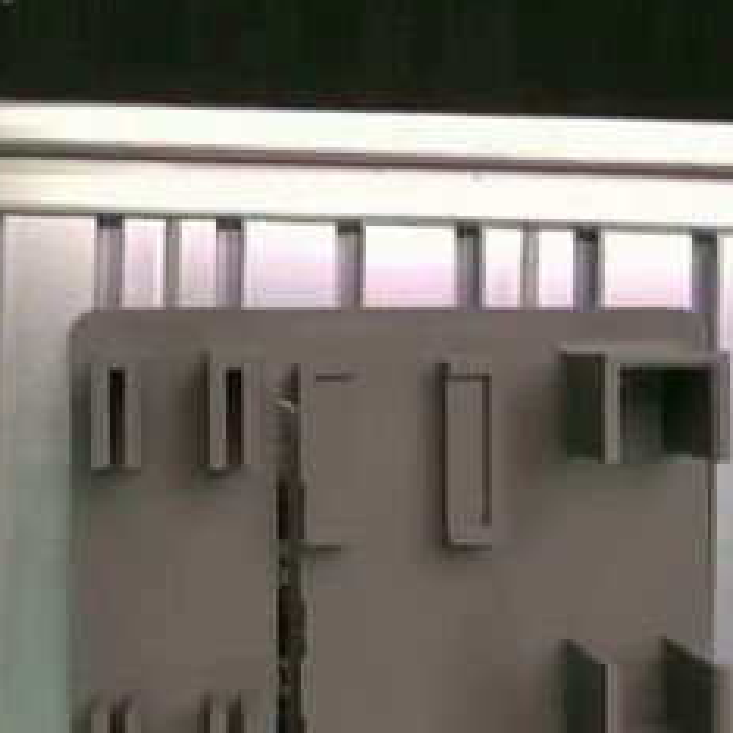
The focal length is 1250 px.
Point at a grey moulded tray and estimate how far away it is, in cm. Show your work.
Position in the image: (505, 468)
Edges: (73, 639), (709, 639)
Span in the image = 709 - 73 = 636 px
Real span ≈ 20.7 cm
Distance = focal length × real span / span in the image = 1250 × 20.7 / 636 = 40.7 cm
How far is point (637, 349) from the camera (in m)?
0.369
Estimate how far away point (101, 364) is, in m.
0.380
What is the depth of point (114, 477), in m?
0.402
